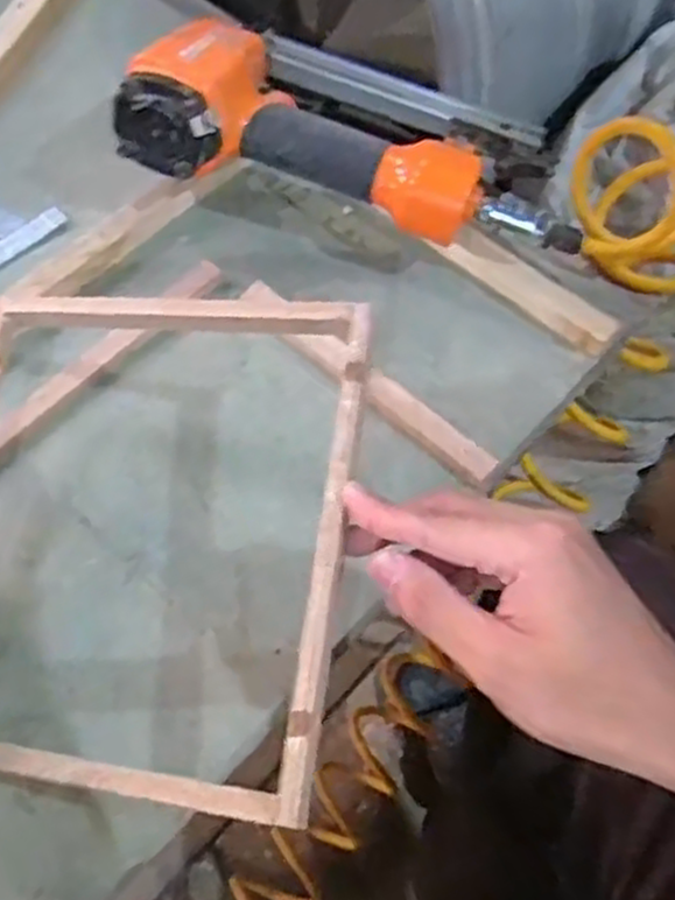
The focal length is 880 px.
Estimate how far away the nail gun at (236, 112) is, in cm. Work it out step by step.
Edges: (111, 115), (580, 230)
Actual size ≈ 28.2 cm
Size in the image = √((580 - 111)² + (230 - 115)²) = 483 px
Distance from the camera = focal length · actual size / size in the image = 880 · 28.2 / 483 = 51.4 cm
